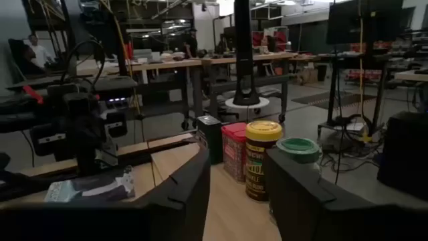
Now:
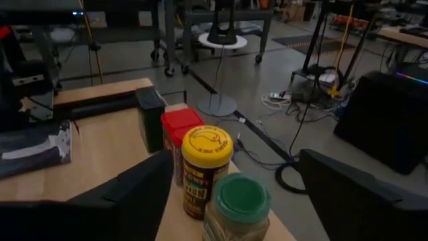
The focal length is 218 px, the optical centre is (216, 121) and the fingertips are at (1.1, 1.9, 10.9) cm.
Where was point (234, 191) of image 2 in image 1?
[291, 142]
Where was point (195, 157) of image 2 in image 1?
[257, 134]
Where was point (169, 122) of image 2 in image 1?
[229, 129]
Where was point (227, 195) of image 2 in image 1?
[285, 145]
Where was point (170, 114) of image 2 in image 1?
[229, 125]
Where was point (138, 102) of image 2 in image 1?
[202, 123]
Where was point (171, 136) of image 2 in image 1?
[232, 137]
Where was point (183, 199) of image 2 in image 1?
[246, 186]
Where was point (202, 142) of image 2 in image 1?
[260, 126]
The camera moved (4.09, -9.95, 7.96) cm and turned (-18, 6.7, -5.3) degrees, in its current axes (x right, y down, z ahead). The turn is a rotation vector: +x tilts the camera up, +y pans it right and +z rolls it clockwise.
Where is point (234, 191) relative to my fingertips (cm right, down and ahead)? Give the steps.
In image 1: (291, 142)
Lens distortion: small
Without the rotation = (291, 142) rotated by (18, -6.7, 5.3) degrees = (265, 79)
Shift in y = 79 - 191 = -112 px
Pixels from centre = 79 - 121 = -42 px
Depth = (focal length * move down - pixels from centre * move ahead) / shift = (218 * (-9.95) - (-42) * 7.96) / (-112) = (-2169.1 - (-334.32)) / (-112) = -1834.78 / (-112) = 16.4 cm
Right of the camera = (x - centre x) * depth / focal length = (234 - 216) * 16.4 / 218 = 1.4 cm
Down from the camera = (y - centre y) * depth / focal length = (191 - 121) * 16.4 / 218 = 5.3 cm
Offset = (right, down, depth) - fingertips = (1.4, 5.3, 16.4) - (1.1, 1.9, 10.9) = (0.3, 3.4, 5.5) cm
Between the fingers? no
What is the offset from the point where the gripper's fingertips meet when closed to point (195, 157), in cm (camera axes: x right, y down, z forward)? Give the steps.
In image 1: (257, 134)
Lens distortion: small
Without the rotation = (257, 134) rotated by (18, -6.7, 5.3) degrees = (234, 67)
Shift in y = 67 - 157 = -90 px
Pixels from centre = 67 - 121 = -54 px
Depth = (focal length * move down - pixels from centre * move ahead) / shift = (218 * (-9.95) - (-54) * 7.96) / (-90) = (-2169.1 - (-429.84)) / (-90) = -1739.26 / (-90) = 19.3 cm
Right of the camera = (x - centre x) * depth / focal length = (195 - 216) * 19.3 / 218 = -1.9 cm
Down from the camera = (y - centre y) * depth / focal length = (157 - 121) * 19.3 / 218 = 3.2 cm
Offset = (right, down, depth) - fingertips = (-1.9, 3.2, 19.3) - (1.1, 1.9, 10.9) = (-3.0, 1.3, 8.4) cm
Between the fingers? no
